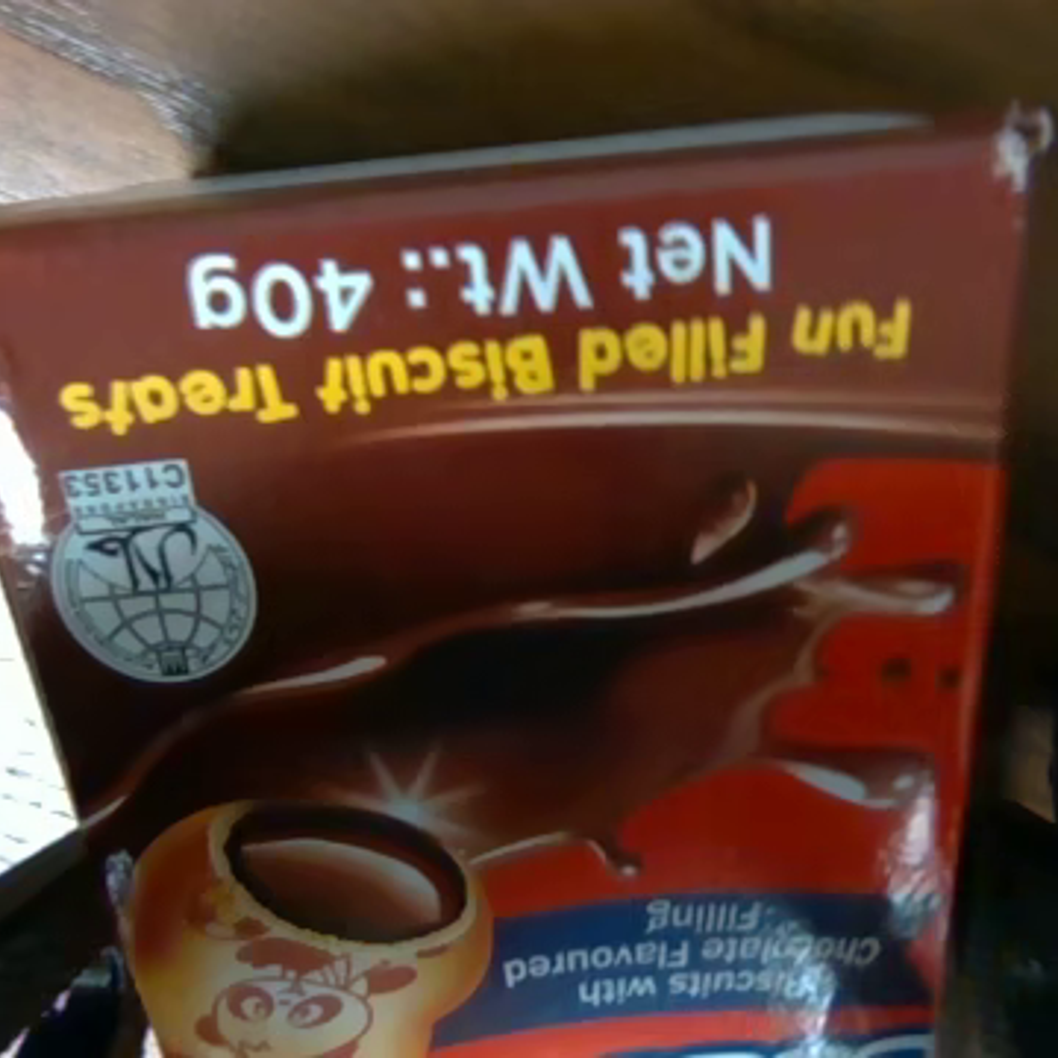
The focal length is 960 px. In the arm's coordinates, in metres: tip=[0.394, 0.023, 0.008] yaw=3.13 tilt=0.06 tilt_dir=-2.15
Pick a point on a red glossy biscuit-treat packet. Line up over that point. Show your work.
Red glossy biscuit-treat packet: pixel (483, 442)
Spot straight below the gripper: (547, 875)
Gap right in the picture ≈ -0.004 m
Gap up in the picture ≈ 0.051 m
Picture right, in the arm's axes = (cos(yaw), sin(yaw)) = (cos(3.13), sin(3.13)) = (-1.000, 0.012)
Picture up, in the arm's axes = (-sin(yaw), cos(yaw)) = (-0.012, -1.000)
Move = gap right × picture right + gap up × picture up = -0.004 × (-1.000, 0.012) + 0.051 × (-0.012, -1.000) = (0.003, -0.051) m
Target = tip + move = (0.394, 0.023) + (0.003, -0.051) = (0.397, -0.028) m
Length of the move = √(0.003² + (-0.051)²) = 0.051 m
Lined up already (within 0.02 m)? 0.051 ≥ 0.02, so no
